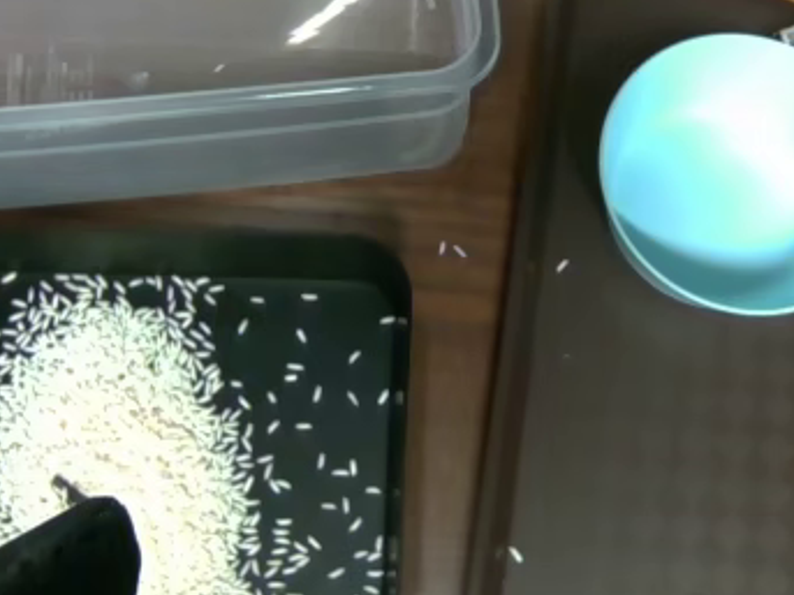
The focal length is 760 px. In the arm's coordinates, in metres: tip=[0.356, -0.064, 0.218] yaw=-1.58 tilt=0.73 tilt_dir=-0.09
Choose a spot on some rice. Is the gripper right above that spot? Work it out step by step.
Rice: pixel (128, 427)
Spot straight below the gripper: (452, 495)
Offset right in the image ≈ -0.135 m
Offset up in the image ≈ 0.026 m
Image right, in the arm's axes = (cos(yaw), sin(yaw)) = (cos(-1.58), sin(-1.58)) = (-0.009, -1.000)
Image up, in the arm's axes = (-sin(yaw), cos(yaw)) = (1.000, -0.009)
Move = offset right · image right + offset up · image up = -0.135 · (-0.009, -1.000) + 0.026 · (1.000, -0.009) = (0.027, 0.135) m
Goal = tip + move = (0.356, -0.064) + (0.027, 0.135) = (0.383, 0.071) m
Distance to move = √(0.027² + 0.135²) = 0.138 m
Lined up (within 0.02 m)? 0.138 ≥ 0.02, so no
